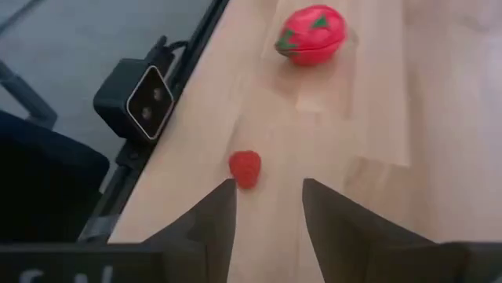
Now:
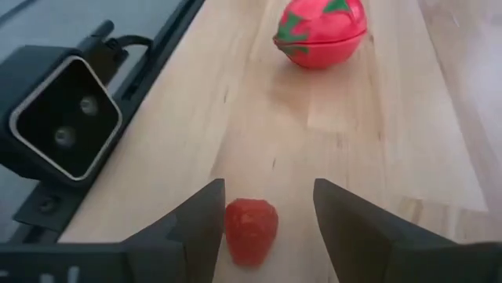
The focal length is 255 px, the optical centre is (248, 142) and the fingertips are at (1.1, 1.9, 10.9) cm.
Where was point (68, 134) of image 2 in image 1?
[147, 111]
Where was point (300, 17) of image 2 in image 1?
[294, 32]
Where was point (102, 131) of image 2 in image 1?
[163, 110]
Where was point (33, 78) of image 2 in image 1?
[133, 80]
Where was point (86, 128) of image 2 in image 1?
[155, 108]
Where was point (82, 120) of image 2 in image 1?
[154, 103]
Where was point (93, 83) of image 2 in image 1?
[159, 80]
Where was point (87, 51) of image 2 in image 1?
[154, 59]
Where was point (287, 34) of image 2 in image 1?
[284, 43]
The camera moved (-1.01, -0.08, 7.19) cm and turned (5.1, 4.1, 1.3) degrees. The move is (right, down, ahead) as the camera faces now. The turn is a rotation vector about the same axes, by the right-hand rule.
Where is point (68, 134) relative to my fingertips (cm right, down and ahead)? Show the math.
In image 1: (147, 111)
Lens distortion: small
Corrected for the turn = (147, 111) rotated by (-5.1, -4.1, -1.3) degrees = (126, 136)
Disparity in x = 126 - 68 = 58 px
Pixels from centre = 126 - 248 = -122 px
Depth = (focal length * move right - pixels from centre * move ahead) / disparity = (255 * (-1.01) - (-122) * 7.19) / 58 = (-257.55 - (-877.18)) / 58 = 619.63 / 58 = 10.7 cm
Right of the camera ~ -7.7 cm
Down from the camera ~ -0.4 cm
From the fingertips = (right, down, depth) - fingertips = (-7.7, -0.4, 10.7) - (1.1, 1.9, 10.9) = (-8.8, -2.3, -0.2) cm
Between the fingers? no
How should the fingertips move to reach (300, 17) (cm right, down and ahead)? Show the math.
In image 1: (294, 32)
Lens distortion: small
Corrected for the turn = (294, 32) rotated by (-5.1, -4.1, -1.3) degrees = (272, 58)
Disparity in y = 58 - 17 = 41 px
Pixels from centre = 58 - 142 = -84 px
Depth = (focal length * move down - pixels from centre * move ahead) / disparity = (255 * (-0.08) - (-84) * 7.19) / 41 = (-20.4 - (-603.96)) / 41 = 583.56 / 41 = 14.2 cm
Right of the camera = (x - centre x) * depth / focal length = (300 - 248) * 14.2 / 255 = 2.9 cm
Down from the camera = (y - centre y) * depth / focal length = (17 - 142) * 14.2 / 255 = -7.0 cm
From the fingertips = (right, down, depth) - fingertips = (2.9, -7.0, 14.2) - (1.1, 1.9, 10.9) = (1.8, -8.9, 3.3) cm
Between the fingers? no
